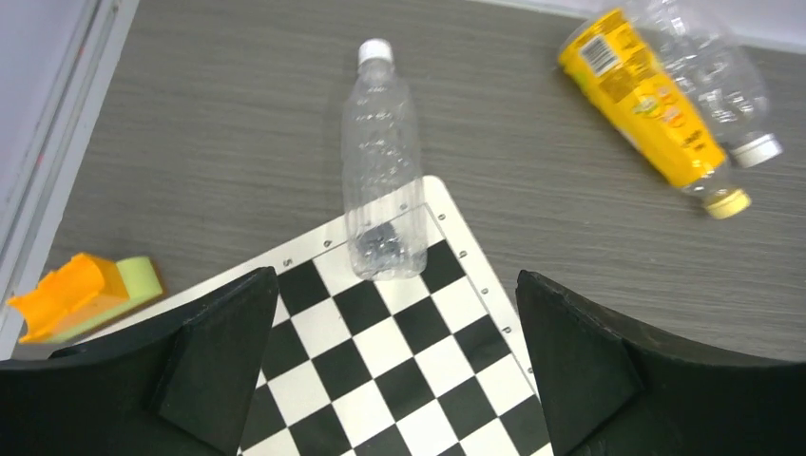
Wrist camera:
If the bottle located at x=381, y=171 tows the white cap located at x=751, y=154 behind it, which way is the pair heading in the image, right or left?
left
From the camera's view, does putting your hand on the left side of the bottle located at x=381, y=171 and pushing move the bottle located at x=381, y=171 toward the white cap located at x=751, y=154?
yes
